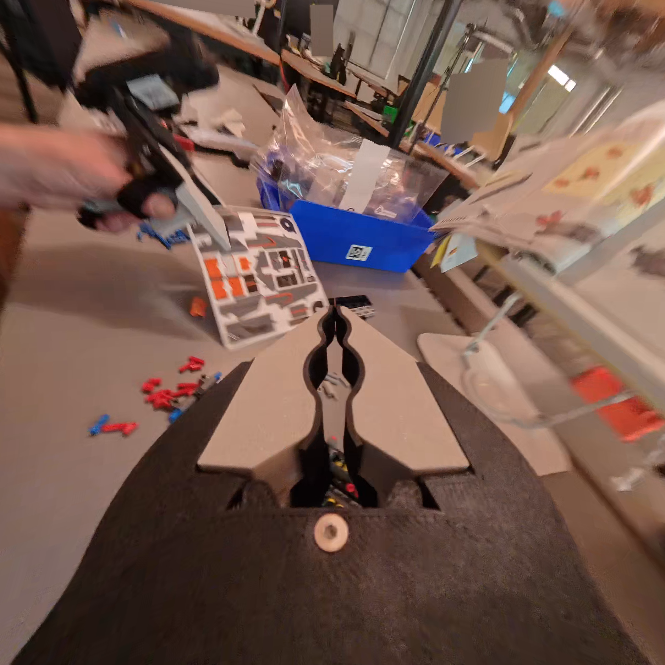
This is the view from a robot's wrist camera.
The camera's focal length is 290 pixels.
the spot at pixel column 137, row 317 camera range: 30.1cm
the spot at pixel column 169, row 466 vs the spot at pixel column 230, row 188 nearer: The spot at pixel column 169, row 466
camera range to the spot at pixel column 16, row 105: 185.3cm
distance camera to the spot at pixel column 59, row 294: 28.8cm
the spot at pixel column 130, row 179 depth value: 26.3cm
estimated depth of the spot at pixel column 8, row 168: 24.0cm
